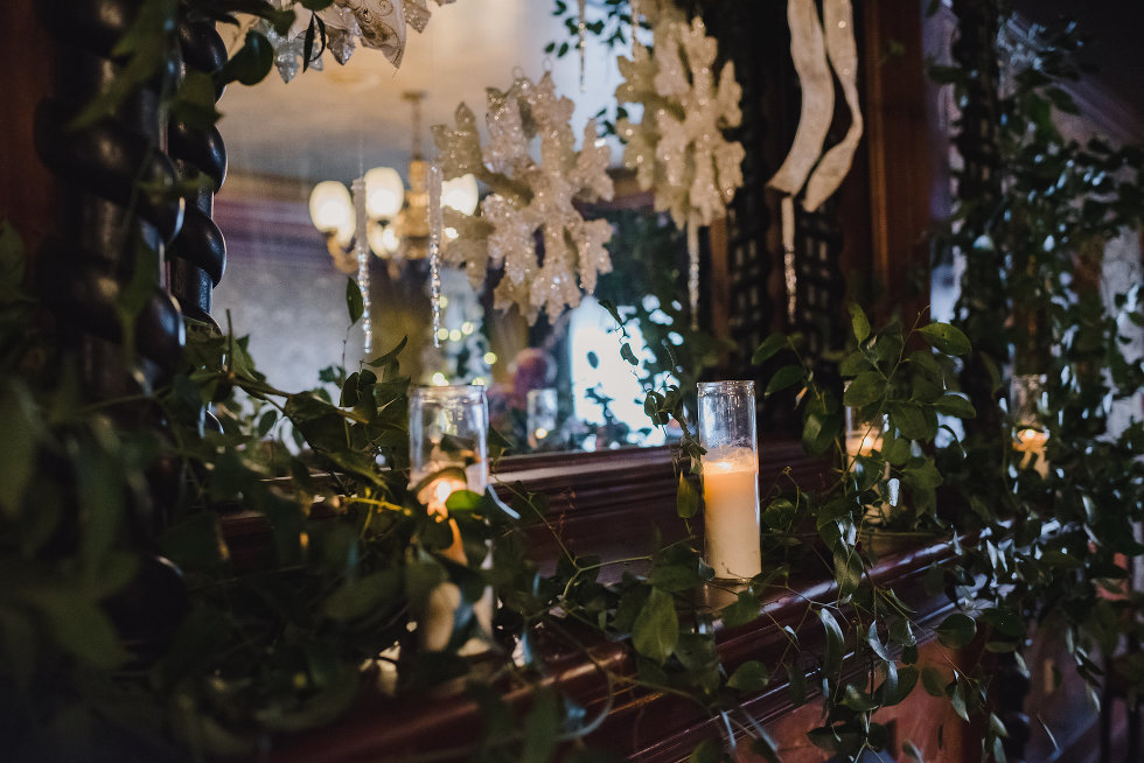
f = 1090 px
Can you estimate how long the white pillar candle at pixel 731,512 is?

125 mm

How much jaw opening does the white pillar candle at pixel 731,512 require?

53 mm

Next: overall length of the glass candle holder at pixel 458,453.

205 mm

